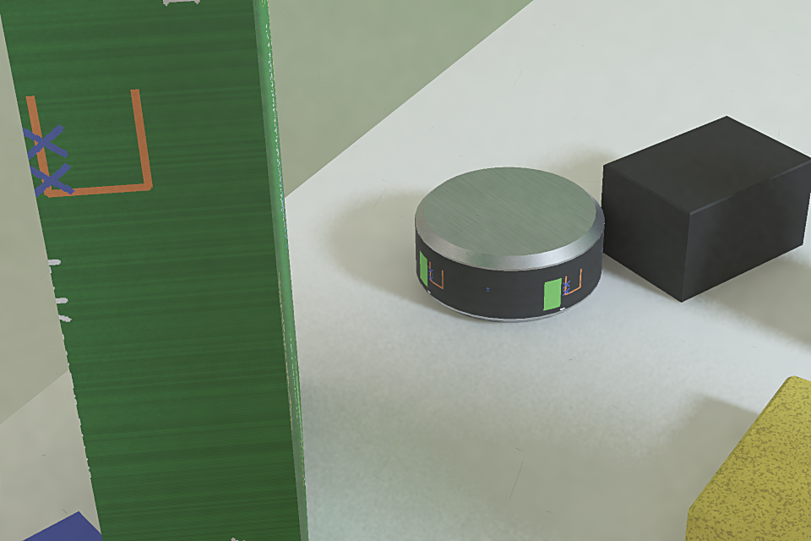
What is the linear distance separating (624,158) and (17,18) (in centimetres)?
40.1

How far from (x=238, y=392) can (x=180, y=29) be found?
0.316 feet

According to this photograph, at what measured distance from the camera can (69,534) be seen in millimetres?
473

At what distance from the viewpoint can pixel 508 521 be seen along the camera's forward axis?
52.3 centimetres

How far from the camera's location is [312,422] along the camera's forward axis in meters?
0.573

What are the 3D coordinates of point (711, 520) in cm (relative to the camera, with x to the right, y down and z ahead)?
(10.4, 8.5, 48.5)

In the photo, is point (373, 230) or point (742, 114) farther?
point (742, 114)

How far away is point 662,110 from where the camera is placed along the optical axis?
79.1cm

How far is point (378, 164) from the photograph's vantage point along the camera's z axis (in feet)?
2.454

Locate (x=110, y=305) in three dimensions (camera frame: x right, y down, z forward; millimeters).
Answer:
(-69, 8, 333)

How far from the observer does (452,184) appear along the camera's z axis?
25.93 inches

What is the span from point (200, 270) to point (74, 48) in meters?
0.060

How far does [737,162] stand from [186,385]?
368 mm

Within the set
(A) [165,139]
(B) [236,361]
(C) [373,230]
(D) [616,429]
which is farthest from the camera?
(C) [373,230]

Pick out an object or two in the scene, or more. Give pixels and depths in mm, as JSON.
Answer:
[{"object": "can", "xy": [508, 244], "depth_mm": 614}]

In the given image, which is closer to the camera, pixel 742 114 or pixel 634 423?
pixel 634 423

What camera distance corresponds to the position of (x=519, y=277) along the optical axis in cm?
60.8

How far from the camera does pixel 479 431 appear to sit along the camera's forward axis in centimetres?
56.6
